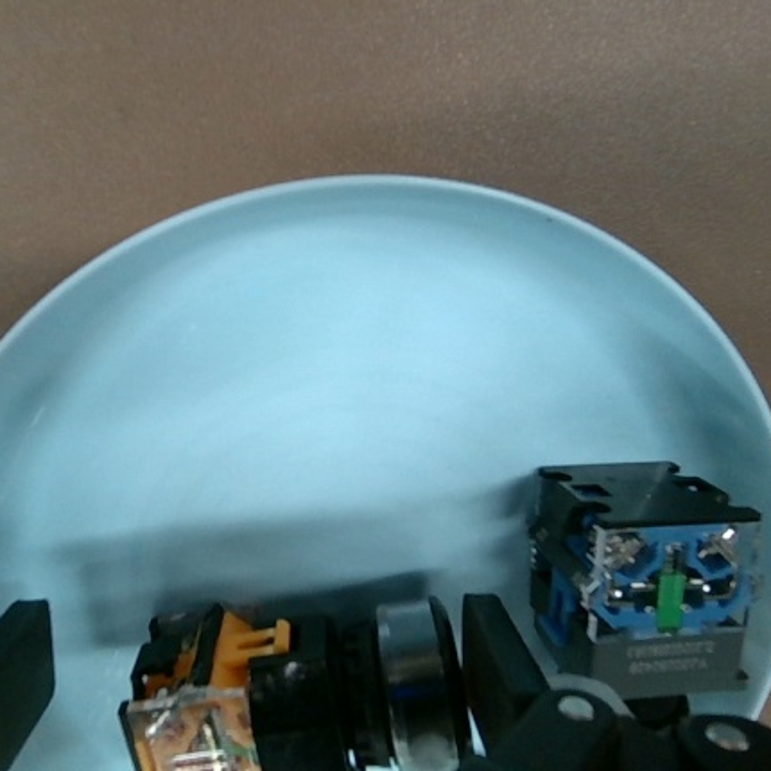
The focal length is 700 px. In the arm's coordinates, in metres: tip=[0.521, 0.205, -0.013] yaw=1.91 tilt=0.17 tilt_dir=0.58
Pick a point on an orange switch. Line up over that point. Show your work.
Orange switch: at (244, 701)
Spot straight below the gripper: (261, 611)
Error right in the picture ~ -0.003 m
Error up in the picture ~ 0.003 m
Picture right, in the arm's axes = (cos(yaw), sin(yaw)) = (cos(1.91), sin(1.91)) = (-0.333, 0.943)
Picture up, in the arm's axes = (-sin(yaw), cos(yaw)) = (-0.943, -0.333)
Move = error right * picture right + error up * picture up = -0.003 * (-0.333, 0.943) + 0.003 * (-0.943, -0.333) = (-0.002, -0.004) m
Goal = tip + move = (0.521, 0.205) + (-0.002, -0.004) = (0.519, 0.201) m
Distance to move = sqrt((-0.002)**2 + (-0.004)**2) = 0.004 m
Already lined up (within 0.02 m)? 0.004 < 0.02, so yes
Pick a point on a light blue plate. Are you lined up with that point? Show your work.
Light blue plate: at (320, 375)
Spot straight below the gripper: (261, 611)
Error right in the picture ~ 0.014 m
Error up in the picture ~ 0.059 m
Picture right, in the arm's axes = (cos(yaw), sin(yaw)) = (cos(1.91), sin(1.91)) = (-0.333, 0.943)
Picture up, in the arm's axes = (-sin(yaw), cos(yaw)) = (-0.943, -0.333)
Move = error right * picture right + error up * picture up = 0.014 * (-0.333, 0.943) + 0.059 * (-0.943, -0.333) = (-0.060, -0.006) m
Goal = tip + move = (0.521, 0.205) + (-0.060, -0.006) = (0.461, 0.199) m
Distance to move = sqrt((-0.060)**2 + (-0.006)**2) = 0.060 m
Lined up (within 0.02 m)? 0.060 >= 0.02, so no
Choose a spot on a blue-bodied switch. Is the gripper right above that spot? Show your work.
Blue-bodied switch: at (649, 581)
Spot straight below the gripper: (261, 611)
Error right in the picture ~ 0.075 m
Error up in the picture ~ 0.023 m
Picture right, in the arm's axes = (cos(yaw), sin(yaw)) = (cos(1.91), sin(1.91)) = (-0.333, 0.943)
Picture up, in the arm's axes = (-sin(yaw), cos(yaw)) = (-0.943, -0.333)
Move = error right * picture right + error up * picture up = 0.075 * (-0.333, 0.943) + 0.023 * (-0.943, -0.333) = (-0.047, 0.063) m
Goal = tip + move = (0.521, 0.205) + (-0.047, 0.063) = (0.474, 0.268) m
Distance to move = sqrt((-0.047)**2 + 0.063**2) = 0.079 m
Lined up (within 0.02 m)? 0.079 >= 0.02, so no
